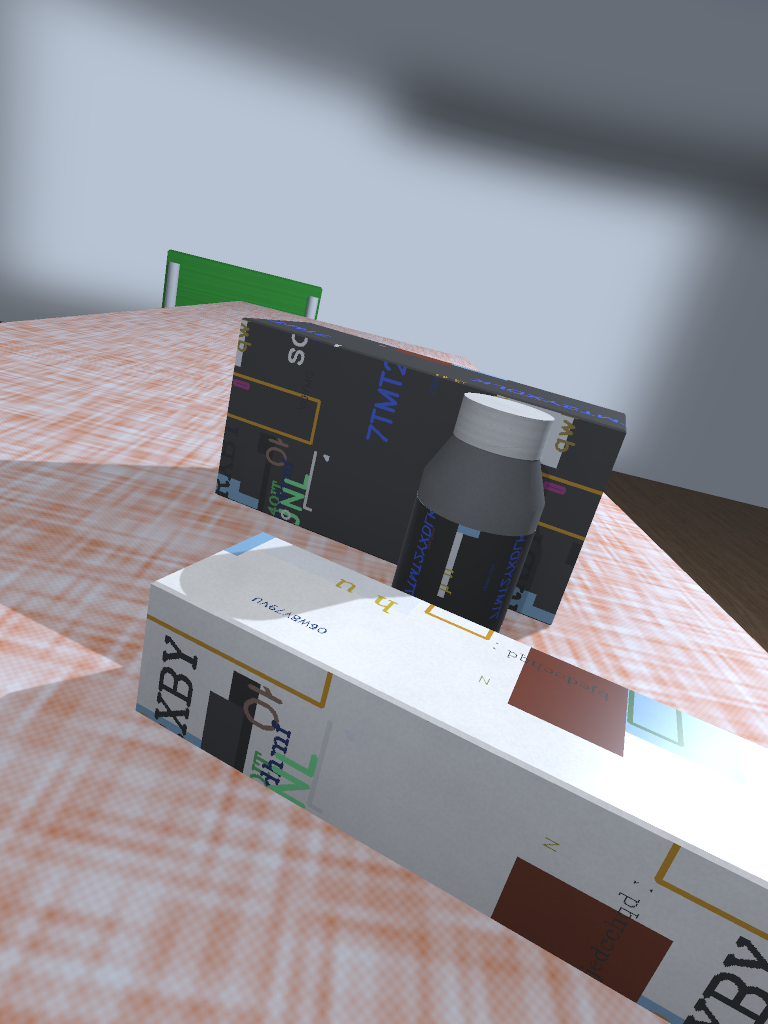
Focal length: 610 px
Give me the depth of the bottle at column 477, row 511. In cm, please.

18.7 cm

How much is the distance from the bottle at column 477, row 511 to the box at column 373, row 437? In cm, please.

9.2 cm

The box at column 373, row 437 or pixel column 188, row 293: which one is farther away from the camera?

pixel column 188, row 293

